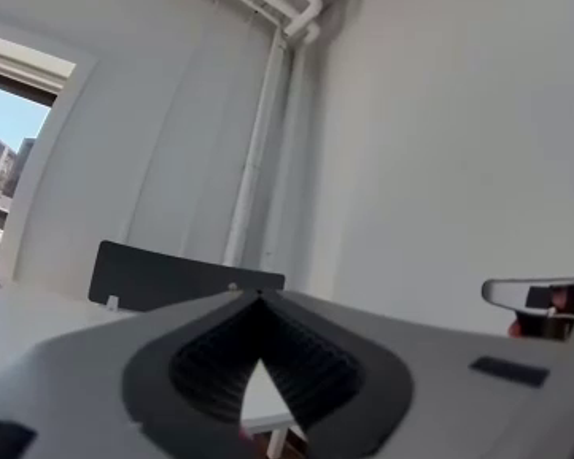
[request] Can you tell how far the surface at (312, 245) is from the camera in m?
[reply] 1.49
[request] I'm wondering how far the surface at (96, 91) is from the surface at (263, 38). Measure in m.
[reply] 1.23
[request] What's the depth of the surface at (301, 281) in this frame in m?
[reply] 1.50
[request] Between the surface at (290, 243) and the surface at (96, 91), which is at greater depth?
[reply] surface at (290, 243)
[request] What's the length of the vector from the surface at (312, 245) to the surface at (426, 10) in m?
[reply] 1.61
[request] what depth is the surface at (304, 99) at
Measure in m.
[reply] 1.65
